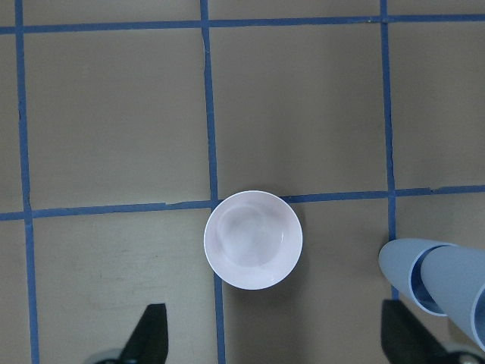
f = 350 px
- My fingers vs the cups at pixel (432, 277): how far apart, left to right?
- 17.7 centimetres to the right.
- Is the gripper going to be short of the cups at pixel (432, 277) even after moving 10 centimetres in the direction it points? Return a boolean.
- True
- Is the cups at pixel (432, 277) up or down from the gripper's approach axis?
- Down.
